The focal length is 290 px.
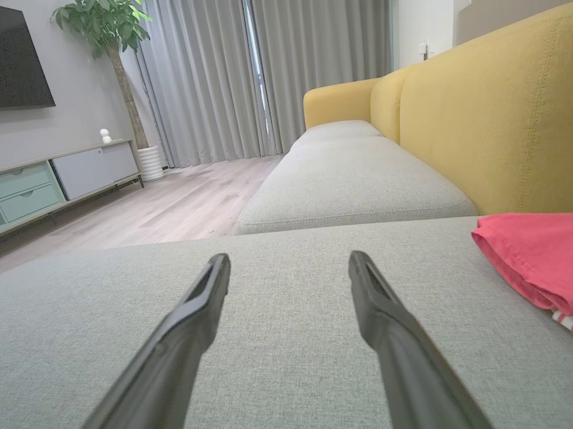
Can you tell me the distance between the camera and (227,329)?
26.7 cm

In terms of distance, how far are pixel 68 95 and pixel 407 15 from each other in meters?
2.991

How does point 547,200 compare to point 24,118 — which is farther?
point 24,118

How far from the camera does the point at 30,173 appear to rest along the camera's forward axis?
1.922 m

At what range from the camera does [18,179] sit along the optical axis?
1836mm

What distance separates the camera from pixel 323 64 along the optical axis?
11.203ft

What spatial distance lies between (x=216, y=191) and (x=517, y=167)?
2.158 m

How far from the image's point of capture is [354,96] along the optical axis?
262.4 centimetres

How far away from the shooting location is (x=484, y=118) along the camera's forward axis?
630 millimetres

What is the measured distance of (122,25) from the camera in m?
2.845

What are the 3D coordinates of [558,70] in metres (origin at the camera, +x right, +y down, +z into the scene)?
(0.432, -0.231, 0.466)

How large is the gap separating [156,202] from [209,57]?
83.39 inches

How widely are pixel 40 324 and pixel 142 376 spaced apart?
1.242ft

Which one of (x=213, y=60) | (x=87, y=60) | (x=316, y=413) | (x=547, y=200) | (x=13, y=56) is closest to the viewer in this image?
(x=316, y=413)

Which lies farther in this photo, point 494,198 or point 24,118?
point 24,118

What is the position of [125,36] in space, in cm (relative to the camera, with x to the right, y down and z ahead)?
(-153.8, -170.2, 286.7)

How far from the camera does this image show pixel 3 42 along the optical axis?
206.3cm

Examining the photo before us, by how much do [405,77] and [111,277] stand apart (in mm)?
1531

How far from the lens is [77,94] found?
9.050ft

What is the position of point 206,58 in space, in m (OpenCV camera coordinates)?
(-0.941, -1.839, 3.588)

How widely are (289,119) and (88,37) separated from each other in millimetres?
2159

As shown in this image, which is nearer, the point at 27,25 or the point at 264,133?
the point at 27,25

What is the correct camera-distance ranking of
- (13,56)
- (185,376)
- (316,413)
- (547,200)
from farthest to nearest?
(13,56), (547,200), (316,413), (185,376)
